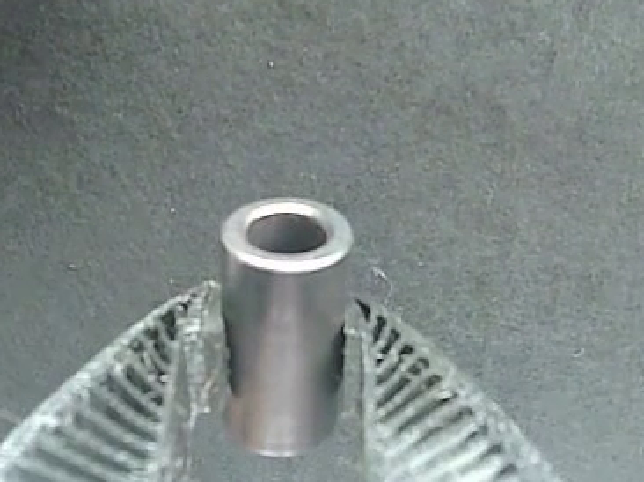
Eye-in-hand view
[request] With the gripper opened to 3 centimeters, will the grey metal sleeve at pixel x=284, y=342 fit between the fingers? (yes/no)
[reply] Yes
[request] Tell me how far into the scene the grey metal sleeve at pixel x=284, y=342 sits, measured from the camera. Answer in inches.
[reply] 4.7
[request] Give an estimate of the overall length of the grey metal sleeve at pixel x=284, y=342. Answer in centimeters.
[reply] 4.2
